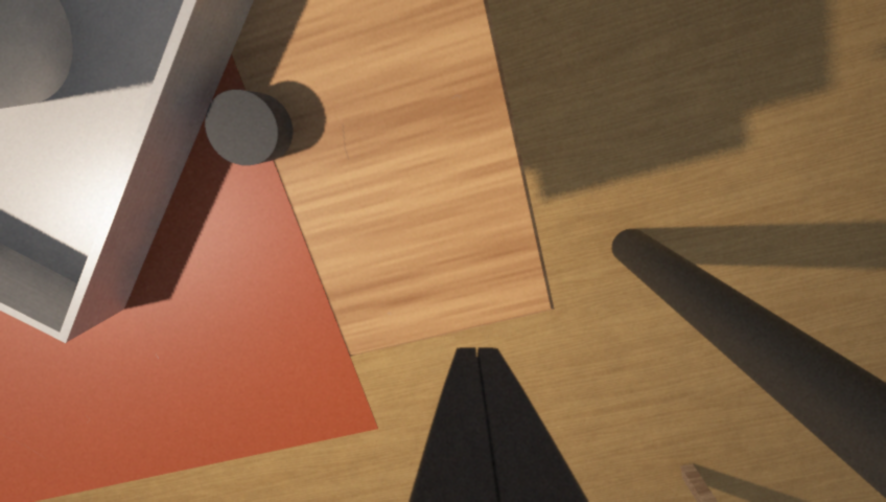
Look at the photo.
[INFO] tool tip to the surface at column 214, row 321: 0.162 metres
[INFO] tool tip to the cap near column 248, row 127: 0.132 metres
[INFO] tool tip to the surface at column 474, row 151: 0.101 metres
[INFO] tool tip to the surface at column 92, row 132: 0.201 metres
